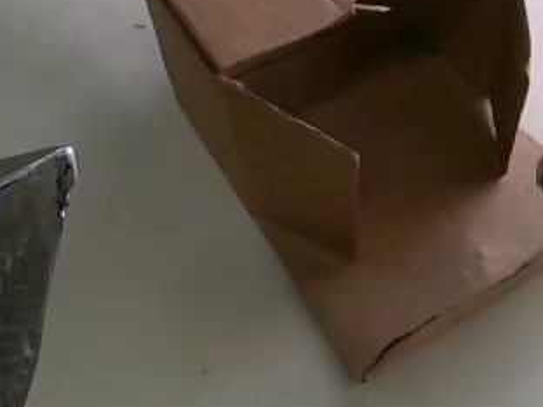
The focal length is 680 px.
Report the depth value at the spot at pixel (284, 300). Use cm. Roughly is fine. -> Approximately 20 cm
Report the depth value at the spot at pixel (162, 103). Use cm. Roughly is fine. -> Approximately 25 cm
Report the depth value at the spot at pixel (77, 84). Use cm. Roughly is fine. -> Approximately 26 cm
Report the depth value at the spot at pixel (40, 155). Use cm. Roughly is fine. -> Approximately 9 cm
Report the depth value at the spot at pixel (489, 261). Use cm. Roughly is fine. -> Approximately 20 cm
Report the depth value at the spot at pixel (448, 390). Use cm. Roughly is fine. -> Approximately 18 cm
